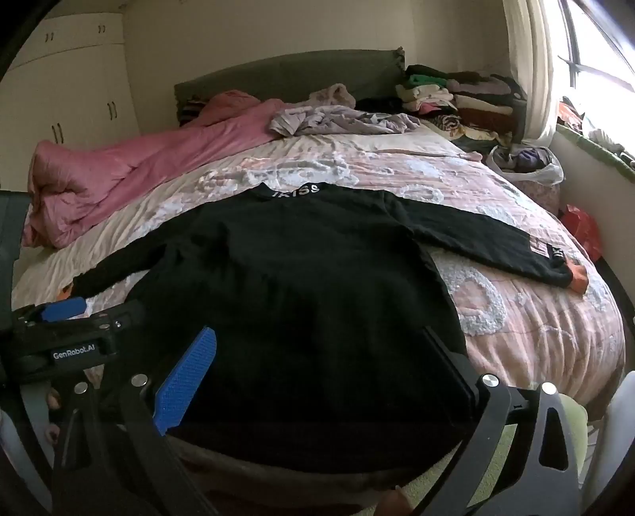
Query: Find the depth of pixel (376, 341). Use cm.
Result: Roughly 21.7 cm
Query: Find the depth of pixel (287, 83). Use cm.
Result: Roughly 162.9 cm
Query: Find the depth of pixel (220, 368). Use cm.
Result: Roughly 20.5 cm
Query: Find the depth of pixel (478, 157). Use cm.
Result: Roughly 64.1 cm
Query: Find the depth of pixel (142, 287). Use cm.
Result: Roughly 28.6 cm
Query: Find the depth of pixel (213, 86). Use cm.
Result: Roughly 165.0 cm
